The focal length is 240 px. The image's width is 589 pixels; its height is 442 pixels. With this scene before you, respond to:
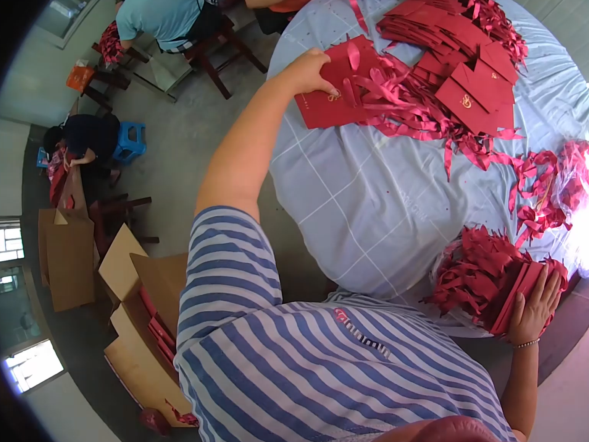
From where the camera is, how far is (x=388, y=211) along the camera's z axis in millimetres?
488

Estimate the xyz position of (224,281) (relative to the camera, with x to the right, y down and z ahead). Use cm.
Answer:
(-6.1, 5.1, 19.1)

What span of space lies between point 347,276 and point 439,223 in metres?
0.251

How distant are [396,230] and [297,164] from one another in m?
0.271

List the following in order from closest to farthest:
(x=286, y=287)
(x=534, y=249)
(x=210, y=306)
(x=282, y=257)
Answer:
1. (x=210, y=306)
2. (x=534, y=249)
3. (x=282, y=257)
4. (x=286, y=287)

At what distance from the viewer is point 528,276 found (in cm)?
23.8

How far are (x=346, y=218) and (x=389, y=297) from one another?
0.209 meters

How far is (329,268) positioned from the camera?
53.7 centimetres

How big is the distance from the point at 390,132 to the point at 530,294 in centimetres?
46.2

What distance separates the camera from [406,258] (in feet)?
1.576

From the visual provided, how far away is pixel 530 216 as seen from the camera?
394 millimetres

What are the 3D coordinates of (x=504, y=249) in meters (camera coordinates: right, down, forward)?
(0.379, 0.056, 0.300)

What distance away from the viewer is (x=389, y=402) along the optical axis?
0.136 meters

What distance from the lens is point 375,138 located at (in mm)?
487

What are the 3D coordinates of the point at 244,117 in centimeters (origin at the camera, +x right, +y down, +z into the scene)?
(-7.9, -15.0, 31.8)

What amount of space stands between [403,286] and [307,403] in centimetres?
42.6

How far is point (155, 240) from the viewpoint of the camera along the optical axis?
1812mm

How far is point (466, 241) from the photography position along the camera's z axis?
402mm

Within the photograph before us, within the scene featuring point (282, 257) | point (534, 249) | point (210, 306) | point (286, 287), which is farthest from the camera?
point (286, 287)

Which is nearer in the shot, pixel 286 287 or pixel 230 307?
pixel 230 307

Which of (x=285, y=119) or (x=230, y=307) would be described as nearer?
(x=230, y=307)

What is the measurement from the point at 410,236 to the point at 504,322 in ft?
0.933
